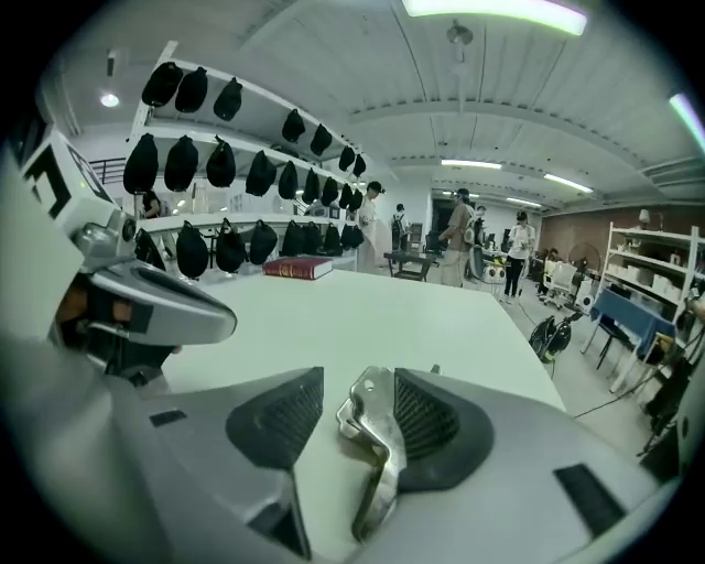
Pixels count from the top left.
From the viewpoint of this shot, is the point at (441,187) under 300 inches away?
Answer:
yes
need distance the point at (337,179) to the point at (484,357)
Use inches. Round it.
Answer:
Around 67 inches.
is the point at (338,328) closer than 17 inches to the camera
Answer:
yes
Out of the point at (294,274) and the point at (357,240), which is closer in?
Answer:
Closer: the point at (294,274)
